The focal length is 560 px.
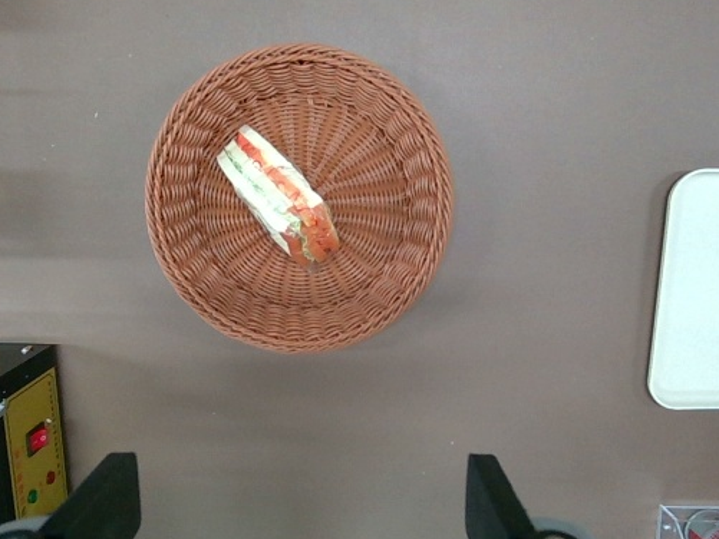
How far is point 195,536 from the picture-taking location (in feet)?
2.154

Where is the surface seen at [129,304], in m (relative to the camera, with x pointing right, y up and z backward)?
(-0.252, -0.039, -0.603)

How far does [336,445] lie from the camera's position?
637mm

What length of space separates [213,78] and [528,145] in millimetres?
319

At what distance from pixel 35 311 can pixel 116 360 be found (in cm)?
10.3

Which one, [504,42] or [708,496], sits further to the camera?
[708,496]

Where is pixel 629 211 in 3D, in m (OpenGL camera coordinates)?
(0.284, 0.061, -0.591)

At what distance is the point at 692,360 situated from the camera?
61.9 cm

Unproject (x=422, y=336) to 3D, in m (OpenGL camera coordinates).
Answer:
(0.069, -0.074, -0.614)

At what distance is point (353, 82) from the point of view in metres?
0.527

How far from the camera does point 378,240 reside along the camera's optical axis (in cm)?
58.1

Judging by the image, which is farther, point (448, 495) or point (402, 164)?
point (448, 495)

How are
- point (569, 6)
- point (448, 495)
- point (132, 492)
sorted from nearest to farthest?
1. point (132, 492)
2. point (569, 6)
3. point (448, 495)

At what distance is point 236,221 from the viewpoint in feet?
1.878

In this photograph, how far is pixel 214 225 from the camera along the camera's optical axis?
0.574 meters

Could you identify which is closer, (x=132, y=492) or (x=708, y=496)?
(x=132, y=492)

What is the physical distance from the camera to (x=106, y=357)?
0.614 metres

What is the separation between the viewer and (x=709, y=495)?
0.654 metres

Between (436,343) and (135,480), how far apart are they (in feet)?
1.609

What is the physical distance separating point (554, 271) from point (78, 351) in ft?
1.747

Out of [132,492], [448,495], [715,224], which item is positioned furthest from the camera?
[448,495]

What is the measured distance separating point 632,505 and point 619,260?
11.74 inches

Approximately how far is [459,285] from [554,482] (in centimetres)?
26.5
